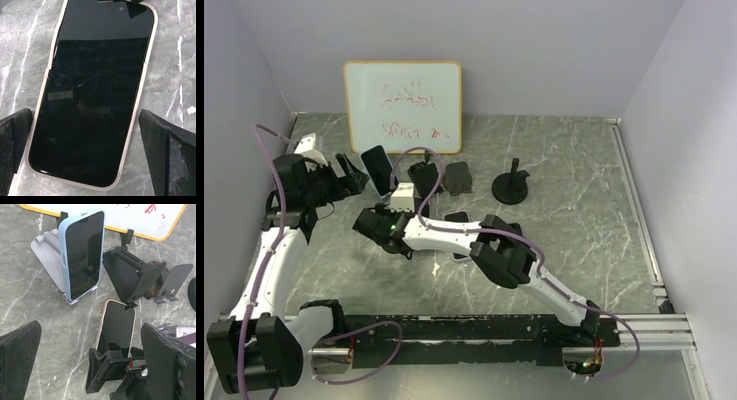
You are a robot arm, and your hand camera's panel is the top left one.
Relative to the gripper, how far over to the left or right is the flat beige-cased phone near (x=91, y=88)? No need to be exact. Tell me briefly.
5 millimetres right.
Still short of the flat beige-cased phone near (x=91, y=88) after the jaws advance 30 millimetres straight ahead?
no
